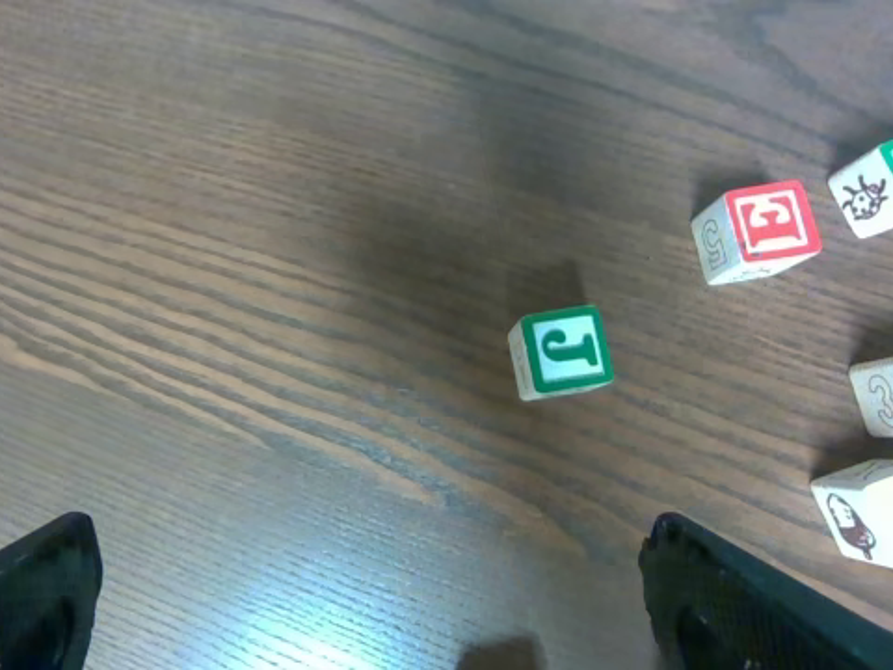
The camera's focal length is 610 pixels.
**Sweeping left in the camera image, does the gripper travel away from or toward the cube at 557,337? Answer in JSON.**
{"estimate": "away from"}

**If you removed whichever of the pale block at 888,499 or the cube at 557,337 is further right in the image, which would remain? Answer in JSON.**
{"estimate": "the cube"}

